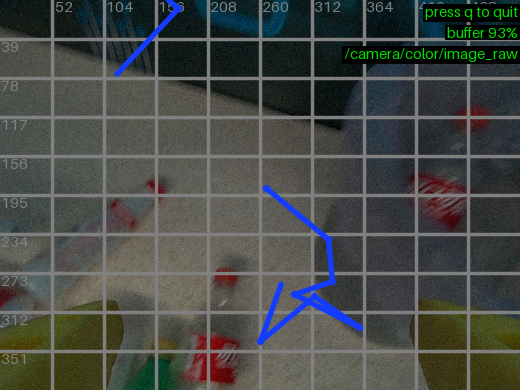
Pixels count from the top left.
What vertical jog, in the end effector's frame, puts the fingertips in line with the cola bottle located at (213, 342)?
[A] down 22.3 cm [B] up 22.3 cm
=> A
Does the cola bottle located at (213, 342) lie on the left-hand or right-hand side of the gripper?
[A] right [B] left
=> B
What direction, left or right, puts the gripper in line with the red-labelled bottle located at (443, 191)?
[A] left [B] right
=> B
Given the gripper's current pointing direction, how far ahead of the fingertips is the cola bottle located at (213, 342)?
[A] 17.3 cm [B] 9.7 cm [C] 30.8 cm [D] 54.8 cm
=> A
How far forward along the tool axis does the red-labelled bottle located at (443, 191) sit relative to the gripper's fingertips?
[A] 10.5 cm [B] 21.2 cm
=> B
